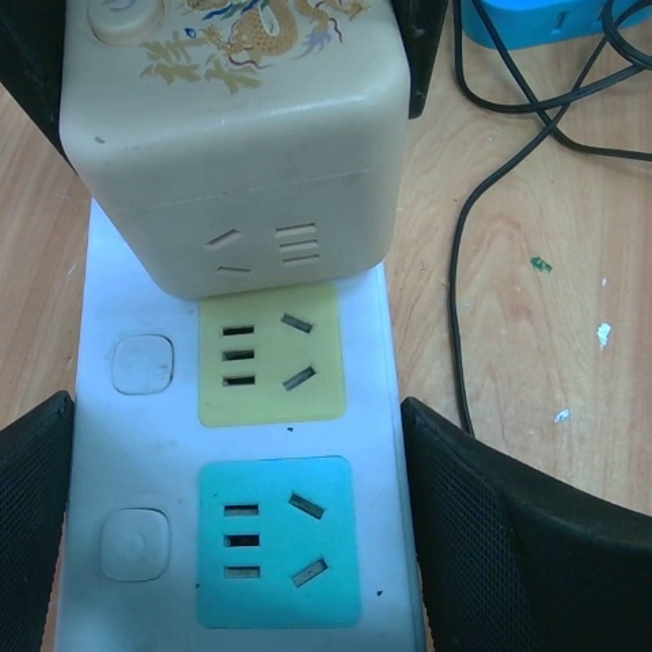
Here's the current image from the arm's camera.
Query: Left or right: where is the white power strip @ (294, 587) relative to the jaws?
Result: right
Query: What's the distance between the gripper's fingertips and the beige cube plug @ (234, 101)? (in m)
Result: 0.081
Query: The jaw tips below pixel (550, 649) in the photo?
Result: no
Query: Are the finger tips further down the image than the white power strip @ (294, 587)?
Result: no
